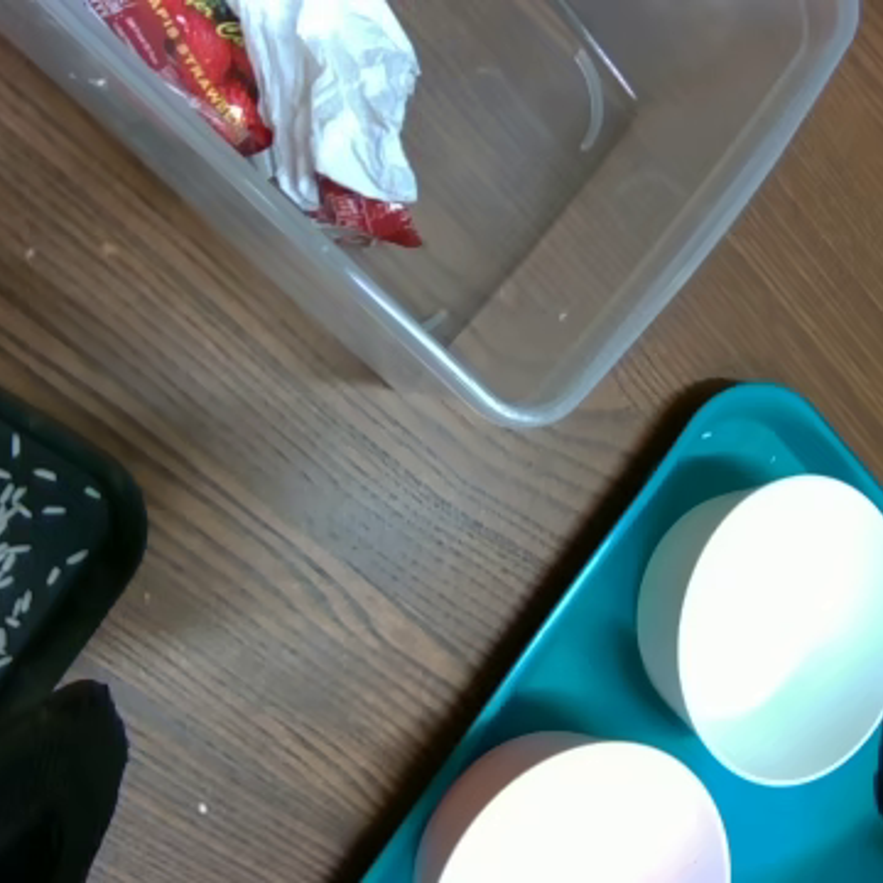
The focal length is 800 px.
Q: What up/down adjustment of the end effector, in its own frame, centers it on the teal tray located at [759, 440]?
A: down: 3.2 in
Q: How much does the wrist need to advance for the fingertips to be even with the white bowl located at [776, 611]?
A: 8.1 in
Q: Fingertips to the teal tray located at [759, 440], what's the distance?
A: 11.1 in
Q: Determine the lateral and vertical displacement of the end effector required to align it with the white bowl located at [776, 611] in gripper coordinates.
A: right: 4.6 in, then down: 5.7 in
